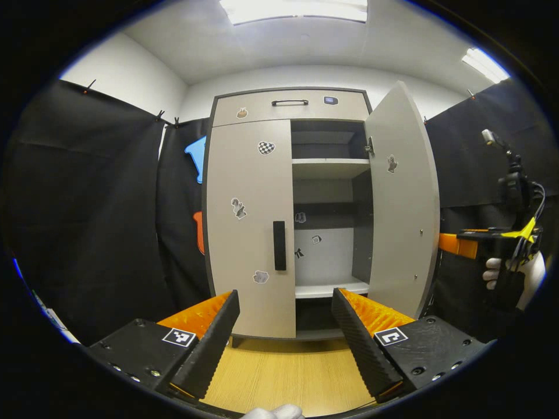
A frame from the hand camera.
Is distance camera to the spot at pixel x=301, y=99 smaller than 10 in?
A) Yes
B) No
B
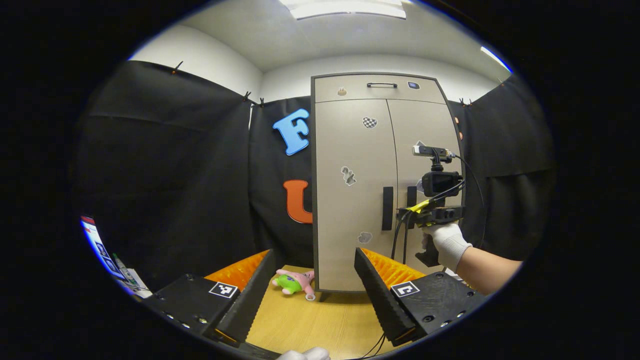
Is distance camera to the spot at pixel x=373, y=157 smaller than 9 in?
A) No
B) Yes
A
